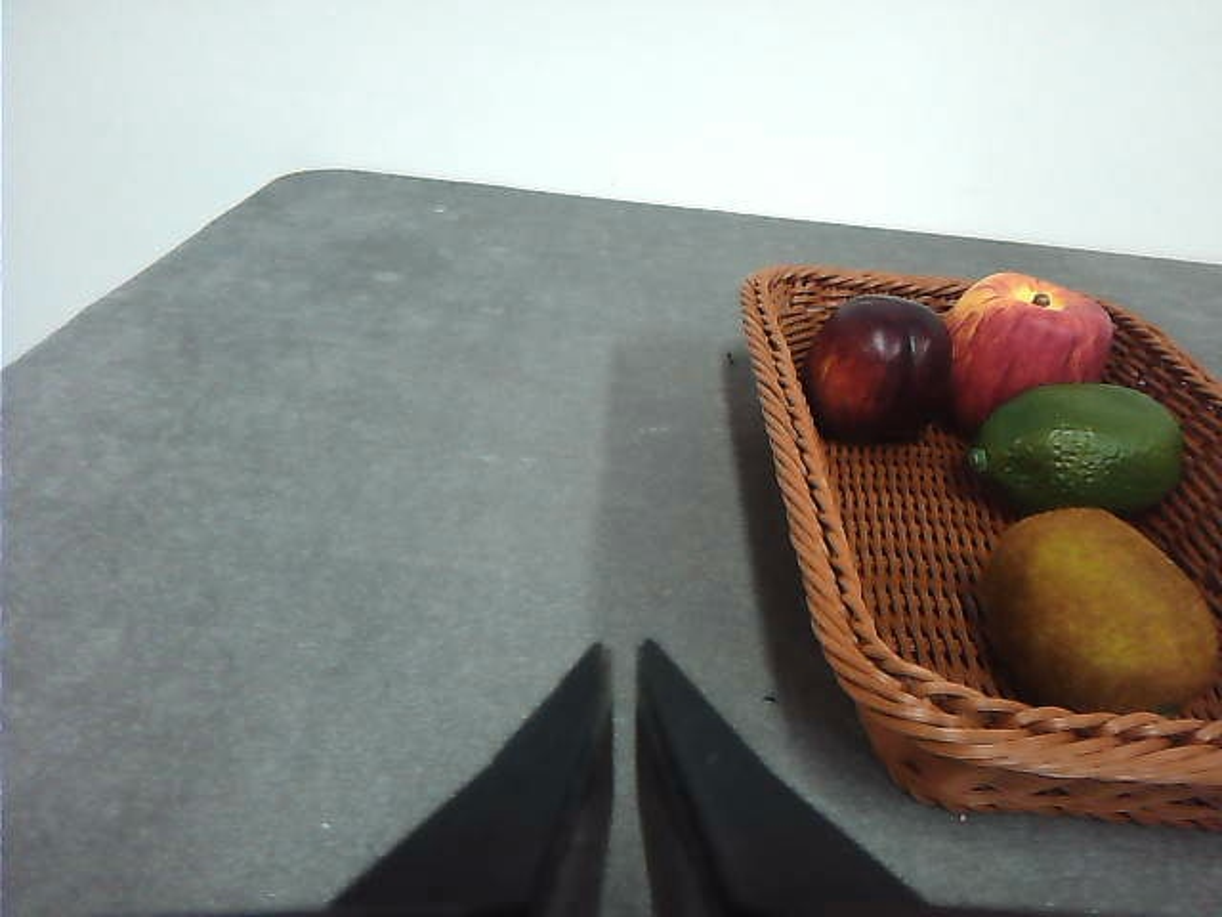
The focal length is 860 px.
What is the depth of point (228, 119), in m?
0.664
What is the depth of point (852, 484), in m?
0.359
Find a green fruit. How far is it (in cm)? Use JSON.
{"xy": [1079, 444], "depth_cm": 32.2}
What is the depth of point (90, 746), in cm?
23.2
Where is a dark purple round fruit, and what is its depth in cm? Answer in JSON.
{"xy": [875, 377], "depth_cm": 36.2}
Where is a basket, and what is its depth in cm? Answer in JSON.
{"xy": [892, 524], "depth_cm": 33.8}
